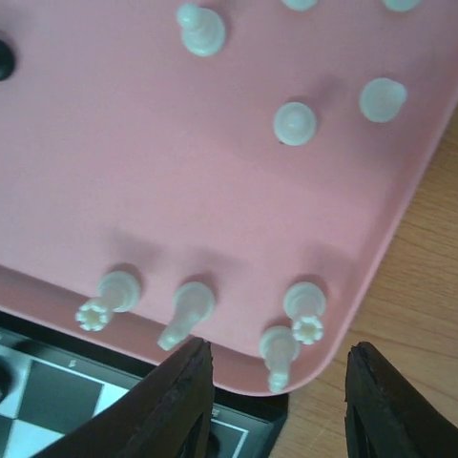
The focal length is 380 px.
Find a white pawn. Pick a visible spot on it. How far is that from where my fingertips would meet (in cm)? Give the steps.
Where the fingertips would meet: at (283, 360), depth: about 9.5 cm
White pawn: at (203, 28), depth: about 13.0 cm
Ahead = object depth - fingertip depth = 13.0 - 9.5 = 3.5 cm
Right of the fingertips: about -2.7 cm
Down from the fingertips: about -10.4 cm
Total distance = sqrt(ahead^2 + right^2 + down^2) = sqrt(3.5^2 + (-2.7)^2 + (-10.4)^2) = 11.3 cm
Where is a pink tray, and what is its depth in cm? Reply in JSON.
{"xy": [127, 148], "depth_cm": 14.7}
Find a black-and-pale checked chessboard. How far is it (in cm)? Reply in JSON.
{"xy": [54, 398], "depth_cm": 15.8}
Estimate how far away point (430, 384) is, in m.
0.17
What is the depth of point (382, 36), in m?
0.14
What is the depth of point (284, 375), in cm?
13.7
